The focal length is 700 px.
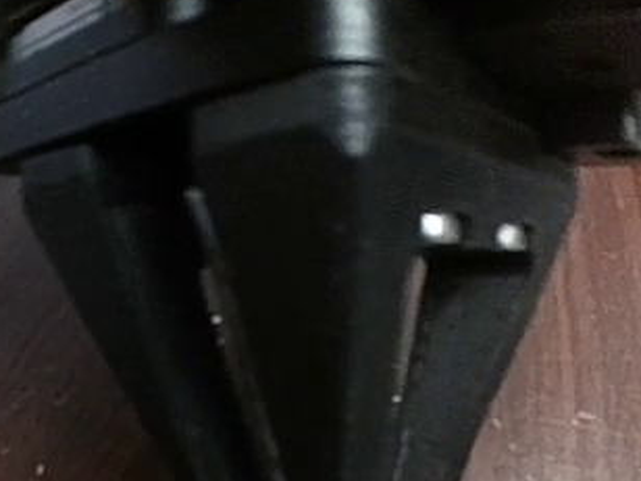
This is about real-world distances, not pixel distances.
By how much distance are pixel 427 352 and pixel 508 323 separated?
1.3 centimetres

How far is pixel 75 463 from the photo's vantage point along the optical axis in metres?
0.129

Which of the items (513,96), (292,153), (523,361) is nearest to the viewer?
(292,153)

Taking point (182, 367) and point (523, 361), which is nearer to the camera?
point (182, 367)

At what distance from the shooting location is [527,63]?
0.252 ft

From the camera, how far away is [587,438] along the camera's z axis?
14.6 cm

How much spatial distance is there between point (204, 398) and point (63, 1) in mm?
53

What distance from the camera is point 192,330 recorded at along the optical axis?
9.0 cm

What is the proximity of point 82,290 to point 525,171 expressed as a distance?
60 millimetres

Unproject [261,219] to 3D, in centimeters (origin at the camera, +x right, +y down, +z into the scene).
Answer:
(-0.6, -0.2, 6.6)

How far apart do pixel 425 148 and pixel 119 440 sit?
98 mm

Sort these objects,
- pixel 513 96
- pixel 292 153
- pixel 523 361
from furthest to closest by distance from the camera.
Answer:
pixel 523 361 > pixel 513 96 > pixel 292 153

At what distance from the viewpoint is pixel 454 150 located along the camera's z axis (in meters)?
0.071

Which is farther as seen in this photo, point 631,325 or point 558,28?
point 631,325

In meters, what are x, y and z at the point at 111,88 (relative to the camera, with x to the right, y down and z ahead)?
(-0.023, -0.018, 0.077)

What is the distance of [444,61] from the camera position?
2.73 inches

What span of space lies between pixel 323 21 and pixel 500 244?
0.135 feet

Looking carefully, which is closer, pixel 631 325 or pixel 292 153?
pixel 292 153

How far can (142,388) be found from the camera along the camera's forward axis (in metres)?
0.089

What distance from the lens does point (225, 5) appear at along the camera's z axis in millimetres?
66

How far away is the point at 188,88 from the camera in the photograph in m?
0.069

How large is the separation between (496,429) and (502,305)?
0.189 ft

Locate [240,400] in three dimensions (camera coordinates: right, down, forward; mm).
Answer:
(-11, 22, 94)
